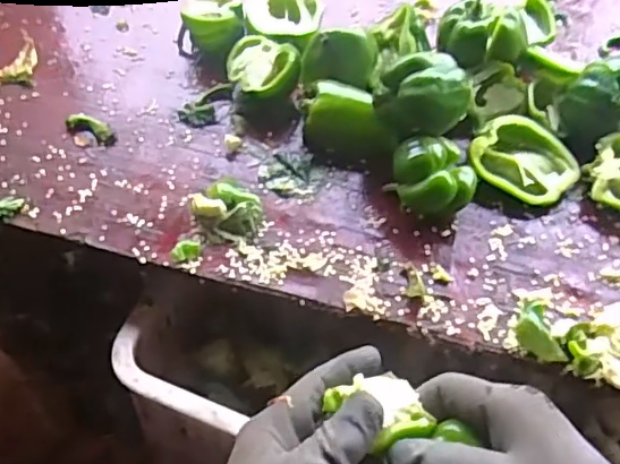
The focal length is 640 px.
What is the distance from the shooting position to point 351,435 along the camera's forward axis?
310mm

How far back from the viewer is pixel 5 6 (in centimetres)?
68.5

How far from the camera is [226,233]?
52.2cm

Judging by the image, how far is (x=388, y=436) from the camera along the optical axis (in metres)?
0.327

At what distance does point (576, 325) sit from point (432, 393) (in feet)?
0.602

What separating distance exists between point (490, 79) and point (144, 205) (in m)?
0.331

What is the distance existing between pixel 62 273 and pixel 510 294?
2.119ft

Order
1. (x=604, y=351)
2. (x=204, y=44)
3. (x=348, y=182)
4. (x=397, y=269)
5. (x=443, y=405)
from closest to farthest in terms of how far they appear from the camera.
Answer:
(x=443, y=405) < (x=604, y=351) < (x=397, y=269) < (x=348, y=182) < (x=204, y=44)

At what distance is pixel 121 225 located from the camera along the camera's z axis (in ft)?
1.730

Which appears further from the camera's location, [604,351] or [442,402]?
[604,351]

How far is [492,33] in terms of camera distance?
599 millimetres

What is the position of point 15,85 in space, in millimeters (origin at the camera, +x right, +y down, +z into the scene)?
(-286, -143, 613)

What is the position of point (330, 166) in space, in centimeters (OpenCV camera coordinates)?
(1.8, -5.8, 57.2)

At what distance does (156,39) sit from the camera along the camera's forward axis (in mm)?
662

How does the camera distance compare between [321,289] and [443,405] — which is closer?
[443,405]

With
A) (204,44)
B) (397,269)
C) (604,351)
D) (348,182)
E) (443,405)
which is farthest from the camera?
(204,44)

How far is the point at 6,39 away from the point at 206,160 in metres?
0.274

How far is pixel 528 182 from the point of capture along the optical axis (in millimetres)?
554

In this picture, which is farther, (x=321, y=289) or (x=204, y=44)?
(x=204, y=44)

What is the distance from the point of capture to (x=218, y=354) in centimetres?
59.6

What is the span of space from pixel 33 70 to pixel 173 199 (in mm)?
220

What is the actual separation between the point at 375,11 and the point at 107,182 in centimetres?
35.2

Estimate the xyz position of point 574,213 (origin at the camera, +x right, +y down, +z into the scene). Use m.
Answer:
(0.222, -0.016, 0.552)
